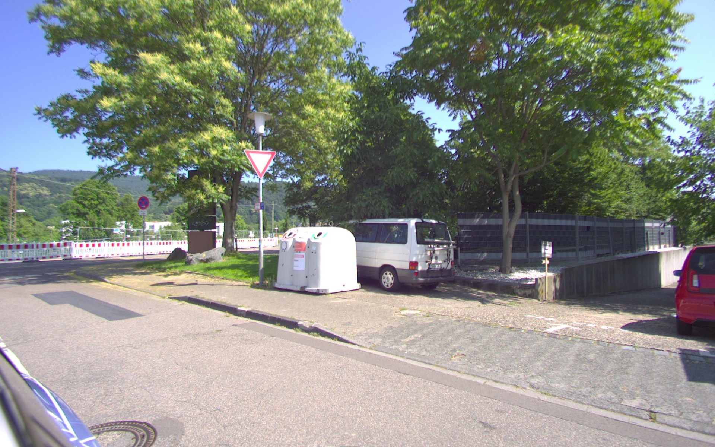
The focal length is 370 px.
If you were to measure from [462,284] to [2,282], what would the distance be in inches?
609

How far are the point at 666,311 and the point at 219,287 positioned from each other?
38.5ft

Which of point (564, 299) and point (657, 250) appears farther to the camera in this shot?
point (657, 250)

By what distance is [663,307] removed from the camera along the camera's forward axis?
1050 centimetres

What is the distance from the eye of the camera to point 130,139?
43.6 ft

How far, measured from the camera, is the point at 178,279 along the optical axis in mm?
12247

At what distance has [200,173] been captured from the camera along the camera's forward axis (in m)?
15.2

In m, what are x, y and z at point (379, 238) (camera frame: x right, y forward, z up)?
(0.73, 9.81, -0.41)

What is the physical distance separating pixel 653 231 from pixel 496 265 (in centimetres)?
1854

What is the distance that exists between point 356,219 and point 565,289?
6.95 meters

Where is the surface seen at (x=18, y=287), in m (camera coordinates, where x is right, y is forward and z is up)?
(-10.29, 11.47, -1.95)

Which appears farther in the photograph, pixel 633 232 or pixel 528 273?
pixel 633 232

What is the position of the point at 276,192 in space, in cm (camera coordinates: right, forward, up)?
(-398, 1962, 155)

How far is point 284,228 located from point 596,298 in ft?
186

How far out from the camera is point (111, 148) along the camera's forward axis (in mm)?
15147

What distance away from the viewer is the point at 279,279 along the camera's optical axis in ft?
36.1

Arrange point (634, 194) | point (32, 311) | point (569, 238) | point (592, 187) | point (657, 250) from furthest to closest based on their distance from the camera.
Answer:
1. point (634, 194)
2. point (657, 250)
3. point (592, 187)
4. point (569, 238)
5. point (32, 311)

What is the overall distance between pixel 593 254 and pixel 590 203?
915 cm

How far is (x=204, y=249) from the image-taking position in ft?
60.4

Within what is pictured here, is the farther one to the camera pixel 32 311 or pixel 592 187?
pixel 592 187

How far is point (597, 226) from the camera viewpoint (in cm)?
1616

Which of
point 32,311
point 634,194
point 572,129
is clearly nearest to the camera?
point 32,311

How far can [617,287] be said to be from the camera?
15.8 m
